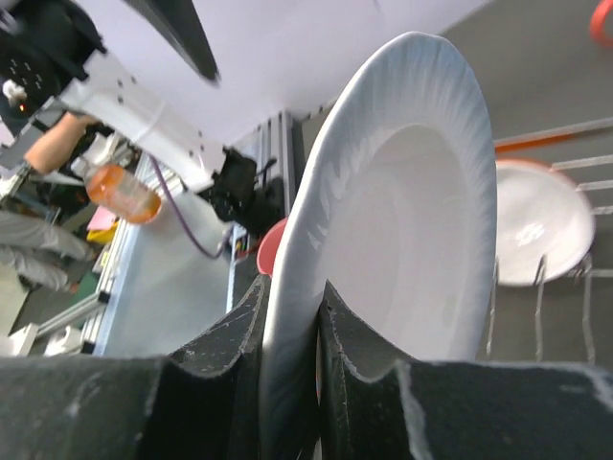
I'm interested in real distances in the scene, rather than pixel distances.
The distance separating pixel (257, 310) and pixel (207, 312) is roughly 53.8 cm.
In this image, the depth of pixel (147, 121) is roughly 44.8 cm.
Pixel (459, 96) appears at a camera distance of 16.2 cm.
The depth of pixel (388, 234) exceeds that of pixel (432, 85) by 4.5 cm.
From the viewpoint of this photo, pixel (257, 310) is 10.5 cm away.
The camera depth at pixel (207, 312) is 61.1 cm.
The estimated distance from pixel (432, 85) to pixel (388, 234) is 7.4 cm.
